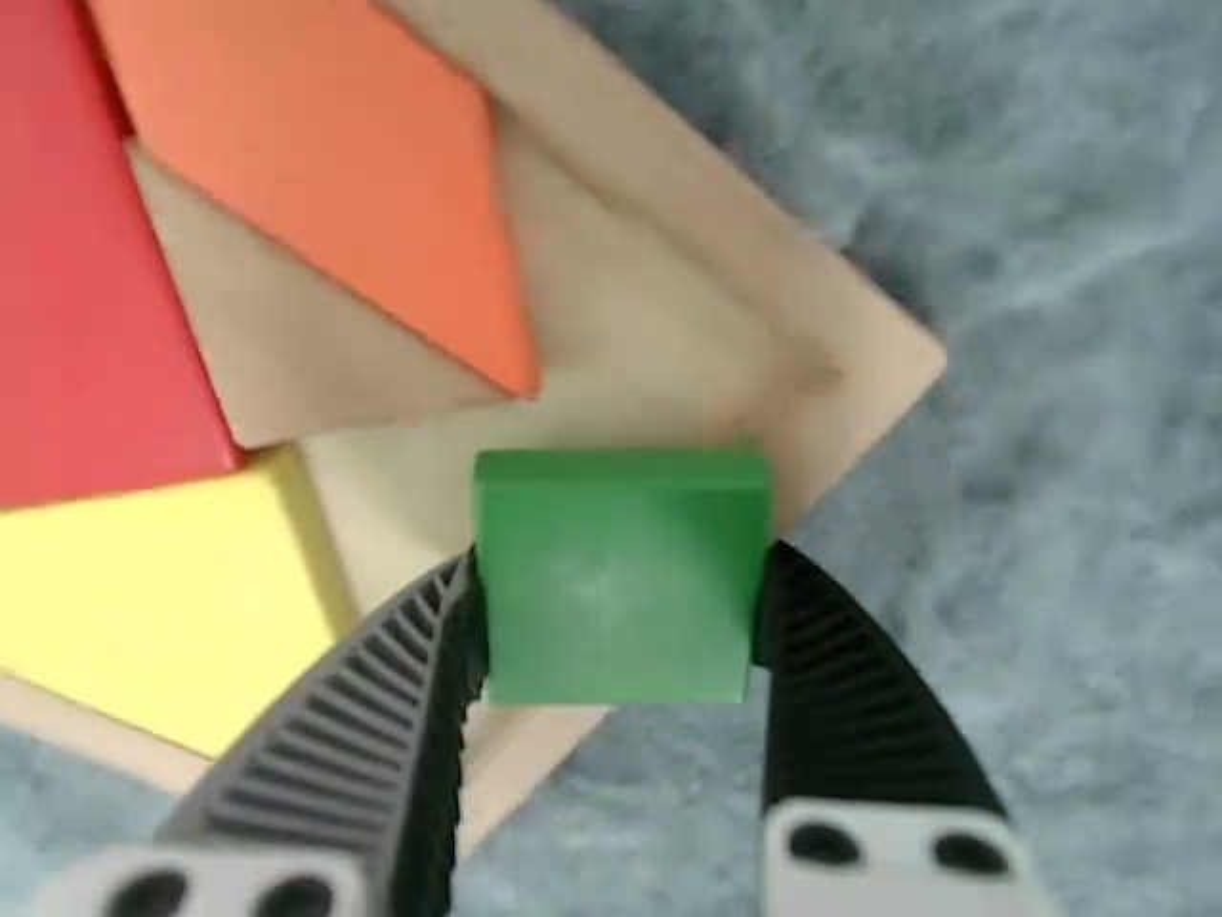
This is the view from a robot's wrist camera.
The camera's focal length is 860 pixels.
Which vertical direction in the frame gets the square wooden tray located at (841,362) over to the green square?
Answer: Down
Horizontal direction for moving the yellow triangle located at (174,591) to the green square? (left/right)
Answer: Right
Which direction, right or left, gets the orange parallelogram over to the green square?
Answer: Right
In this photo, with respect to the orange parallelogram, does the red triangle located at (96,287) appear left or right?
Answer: Left
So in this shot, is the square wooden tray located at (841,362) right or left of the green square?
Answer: Right
